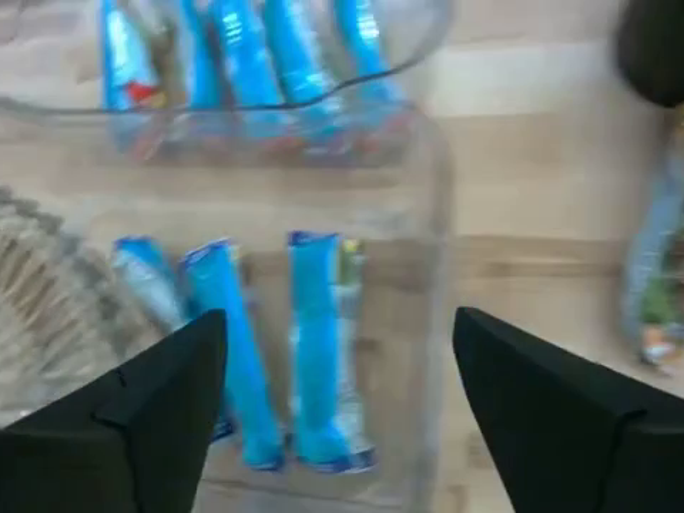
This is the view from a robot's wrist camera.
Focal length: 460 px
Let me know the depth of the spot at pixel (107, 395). 6 cm.
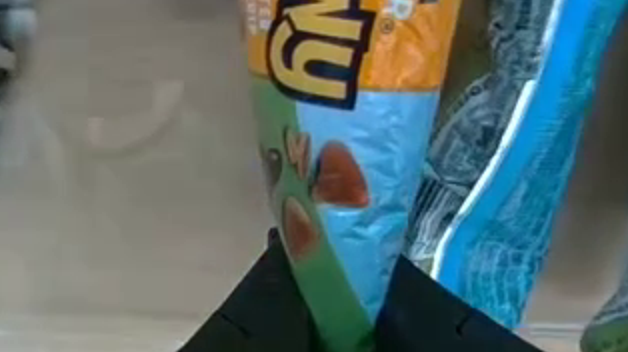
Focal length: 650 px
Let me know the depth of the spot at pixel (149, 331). 16 cm.
